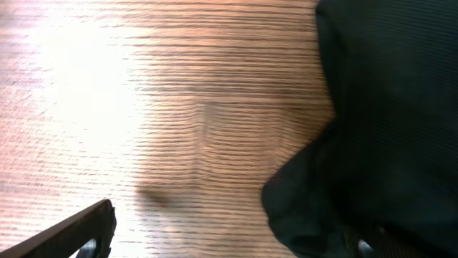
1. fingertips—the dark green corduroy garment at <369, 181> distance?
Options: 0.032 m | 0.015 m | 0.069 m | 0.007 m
0.069 m
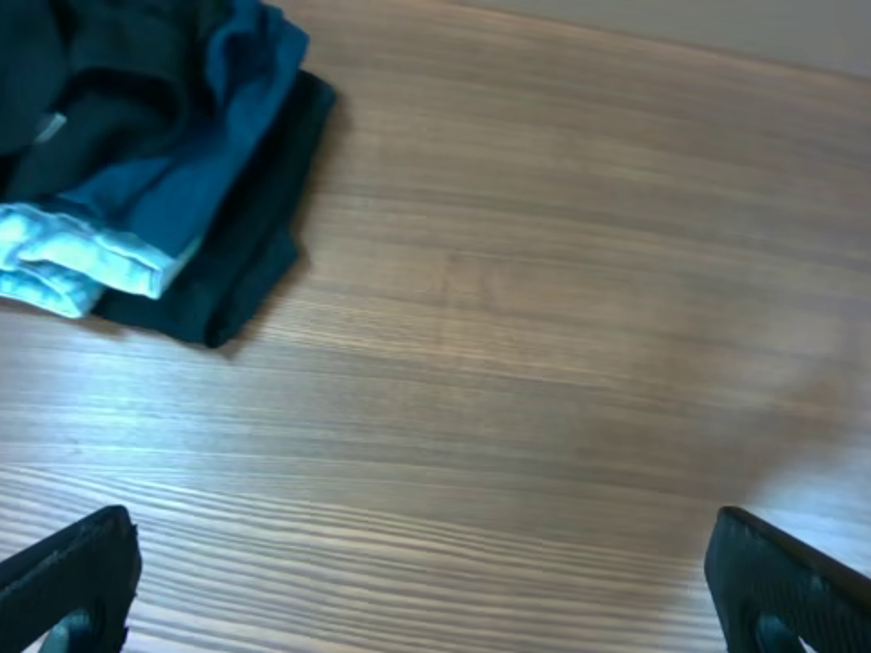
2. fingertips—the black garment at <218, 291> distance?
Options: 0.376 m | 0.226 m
0.376 m
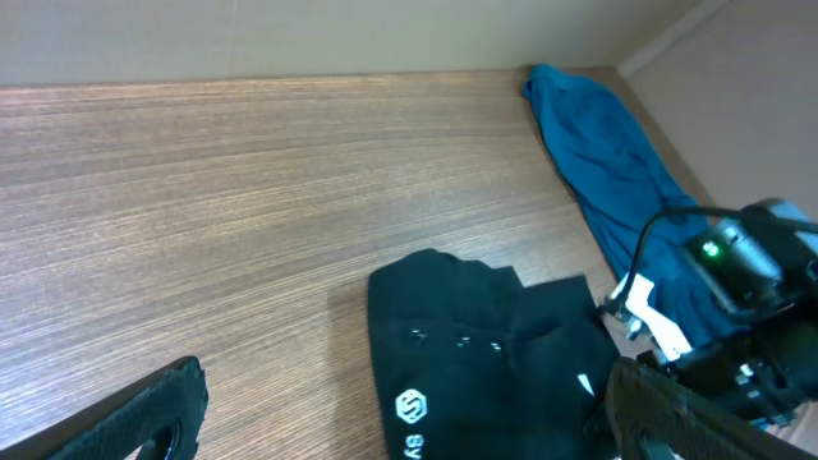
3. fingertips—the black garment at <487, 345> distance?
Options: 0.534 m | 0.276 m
0.276 m
